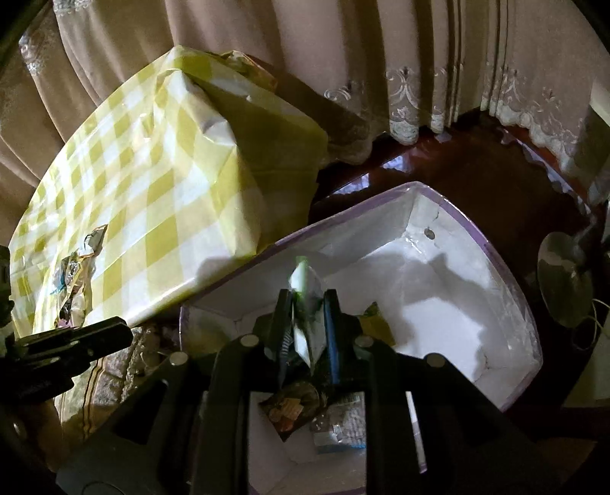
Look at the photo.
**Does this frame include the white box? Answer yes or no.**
Yes

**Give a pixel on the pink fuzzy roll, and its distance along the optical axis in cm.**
This photo doesn't show any pink fuzzy roll.

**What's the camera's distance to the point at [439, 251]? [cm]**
25.7 cm

